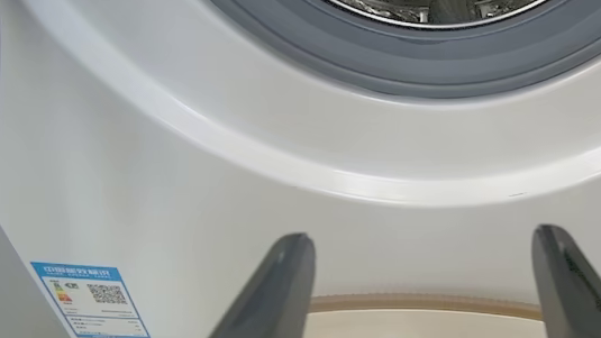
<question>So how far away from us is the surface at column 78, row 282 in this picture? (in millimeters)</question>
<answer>Around 478 millimeters.</answer>
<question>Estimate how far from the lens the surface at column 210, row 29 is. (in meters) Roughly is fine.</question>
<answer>Around 0.33 meters.</answer>
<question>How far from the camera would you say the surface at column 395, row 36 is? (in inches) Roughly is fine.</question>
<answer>Around 13 inches.</answer>
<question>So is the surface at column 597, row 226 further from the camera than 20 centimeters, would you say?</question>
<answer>Yep.</answer>
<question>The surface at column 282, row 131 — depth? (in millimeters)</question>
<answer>Around 371 millimeters.</answer>
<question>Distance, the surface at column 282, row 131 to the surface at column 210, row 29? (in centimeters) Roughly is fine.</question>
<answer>Around 8 centimeters.</answer>
